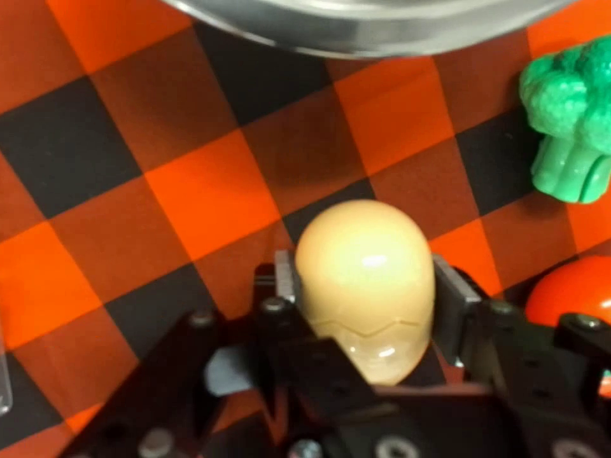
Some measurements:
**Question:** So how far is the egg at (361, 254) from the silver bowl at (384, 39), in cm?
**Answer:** 5.9cm

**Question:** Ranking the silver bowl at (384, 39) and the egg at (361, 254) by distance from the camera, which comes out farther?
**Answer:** the egg

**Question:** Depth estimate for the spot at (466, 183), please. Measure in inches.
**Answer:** 8.1in

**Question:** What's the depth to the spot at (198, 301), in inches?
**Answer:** 7.6in

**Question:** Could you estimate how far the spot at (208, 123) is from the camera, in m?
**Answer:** 0.175m

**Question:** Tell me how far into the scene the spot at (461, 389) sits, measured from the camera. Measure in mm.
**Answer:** 104mm

